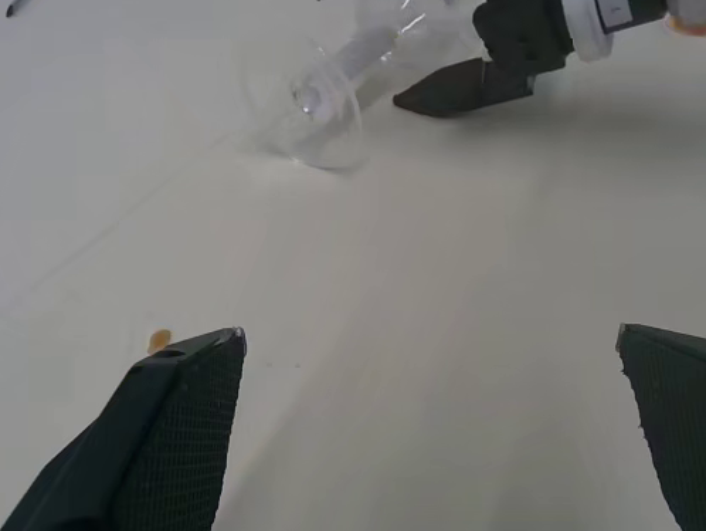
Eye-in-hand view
depth of the spot at pixel column 440, row 362:
0.181 metres
the spot at pixel column 492, row 500 depth:
0.144 metres
camera range to the spot at pixel column 512, row 91:
0.254 metres
distance from camera to the spot at pixel column 526, row 482:
0.144 metres
the spot at pixel column 458, row 68 depth from viewpoint:
0.276 metres
lens-to-spot at pixel column 675, row 497 distance:
0.078 metres
